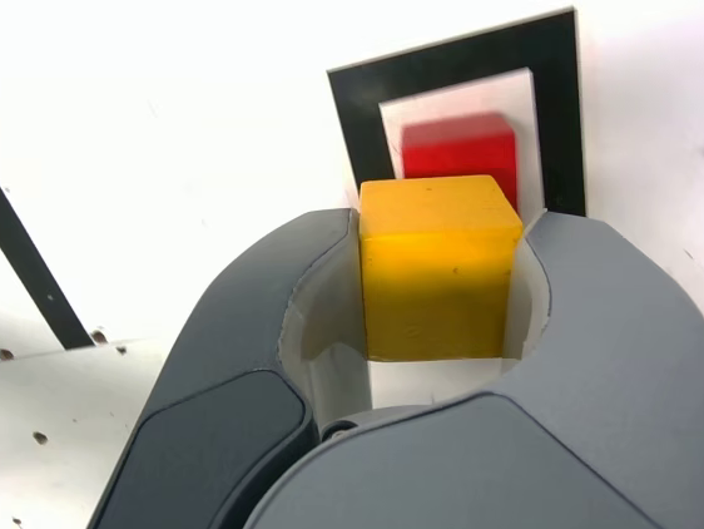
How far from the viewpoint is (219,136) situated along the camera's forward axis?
215 mm

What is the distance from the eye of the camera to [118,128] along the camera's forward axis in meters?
0.22

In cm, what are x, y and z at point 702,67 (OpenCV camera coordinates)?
(13.5, -7.6, 18.4)

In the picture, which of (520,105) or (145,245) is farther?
(145,245)

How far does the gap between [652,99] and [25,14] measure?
0.842 ft

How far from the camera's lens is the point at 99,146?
223 millimetres

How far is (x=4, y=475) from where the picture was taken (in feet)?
1.12

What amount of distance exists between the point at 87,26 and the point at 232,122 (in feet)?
0.23

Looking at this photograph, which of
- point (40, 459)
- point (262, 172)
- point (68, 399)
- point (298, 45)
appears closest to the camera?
point (298, 45)

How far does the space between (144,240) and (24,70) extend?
8.8 centimetres

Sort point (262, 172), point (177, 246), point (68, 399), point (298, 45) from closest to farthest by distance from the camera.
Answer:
point (298, 45), point (262, 172), point (177, 246), point (68, 399)

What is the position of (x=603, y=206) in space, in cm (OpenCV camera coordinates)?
(11.0, -2.6, 21.2)

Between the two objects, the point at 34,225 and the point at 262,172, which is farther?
the point at 34,225

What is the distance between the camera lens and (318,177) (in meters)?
0.22

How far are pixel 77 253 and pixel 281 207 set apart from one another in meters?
0.11

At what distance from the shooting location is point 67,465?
1.083 feet

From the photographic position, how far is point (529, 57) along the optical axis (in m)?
0.19

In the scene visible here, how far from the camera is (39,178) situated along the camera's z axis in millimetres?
233

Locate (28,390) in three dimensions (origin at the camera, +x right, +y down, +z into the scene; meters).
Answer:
(-0.199, 0.077, 0.301)

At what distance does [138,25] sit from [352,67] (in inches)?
3.50

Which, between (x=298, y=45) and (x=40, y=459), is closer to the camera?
(x=298, y=45)

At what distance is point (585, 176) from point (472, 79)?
6.4cm

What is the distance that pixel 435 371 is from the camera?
0.26 meters
